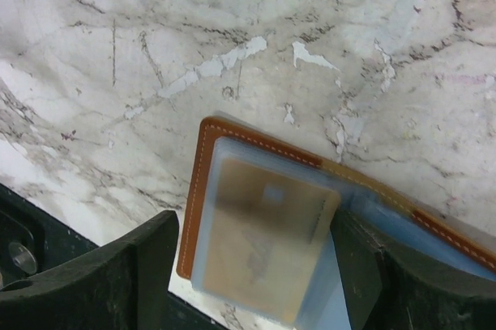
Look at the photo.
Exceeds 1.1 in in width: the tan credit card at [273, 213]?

yes

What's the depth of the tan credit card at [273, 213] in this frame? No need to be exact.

16 cm

